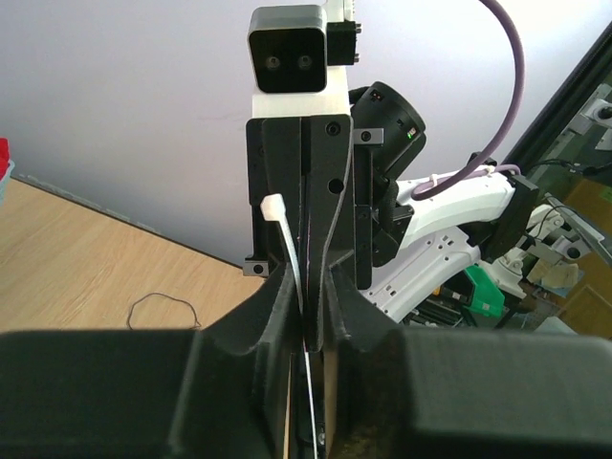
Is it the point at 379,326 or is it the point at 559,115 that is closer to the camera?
the point at 379,326

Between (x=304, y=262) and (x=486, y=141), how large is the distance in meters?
0.672

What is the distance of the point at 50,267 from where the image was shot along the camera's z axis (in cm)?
55.3

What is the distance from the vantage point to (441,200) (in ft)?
1.292

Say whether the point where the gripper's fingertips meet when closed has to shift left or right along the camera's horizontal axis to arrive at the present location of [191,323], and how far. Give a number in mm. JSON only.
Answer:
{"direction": "left", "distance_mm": 176}

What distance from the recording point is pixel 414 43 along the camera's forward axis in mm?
626

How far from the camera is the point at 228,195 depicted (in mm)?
778

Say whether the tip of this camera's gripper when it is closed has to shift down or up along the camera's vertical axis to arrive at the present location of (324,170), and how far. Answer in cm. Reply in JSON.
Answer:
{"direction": "up", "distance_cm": 4.9}

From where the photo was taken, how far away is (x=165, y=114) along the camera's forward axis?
27.39 inches

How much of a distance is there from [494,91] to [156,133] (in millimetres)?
629

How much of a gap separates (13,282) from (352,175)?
528 millimetres

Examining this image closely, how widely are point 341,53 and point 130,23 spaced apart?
57.2 cm

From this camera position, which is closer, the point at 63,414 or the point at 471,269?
the point at 63,414

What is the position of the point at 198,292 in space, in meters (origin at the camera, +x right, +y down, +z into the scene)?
(-0.191, 0.109, 0.661)

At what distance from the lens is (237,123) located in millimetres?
706

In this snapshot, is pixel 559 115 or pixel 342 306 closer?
pixel 342 306

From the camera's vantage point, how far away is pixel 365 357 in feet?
0.143

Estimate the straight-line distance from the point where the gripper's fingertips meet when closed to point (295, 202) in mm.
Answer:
49

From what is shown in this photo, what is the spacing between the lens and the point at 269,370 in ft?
0.199

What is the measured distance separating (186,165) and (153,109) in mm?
119

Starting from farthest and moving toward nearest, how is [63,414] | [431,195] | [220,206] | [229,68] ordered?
[220,206] → [229,68] → [431,195] → [63,414]

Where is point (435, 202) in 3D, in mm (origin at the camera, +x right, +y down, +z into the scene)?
(135, -30, 390)

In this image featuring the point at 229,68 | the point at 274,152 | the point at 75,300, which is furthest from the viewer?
the point at 229,68

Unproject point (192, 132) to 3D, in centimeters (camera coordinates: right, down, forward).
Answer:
(-21.7, -18.7, 71.2)

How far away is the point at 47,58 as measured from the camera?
0.647 meters

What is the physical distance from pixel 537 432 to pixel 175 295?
65.0 centimetres

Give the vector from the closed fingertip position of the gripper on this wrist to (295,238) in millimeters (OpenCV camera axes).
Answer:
(1, -14, 22)
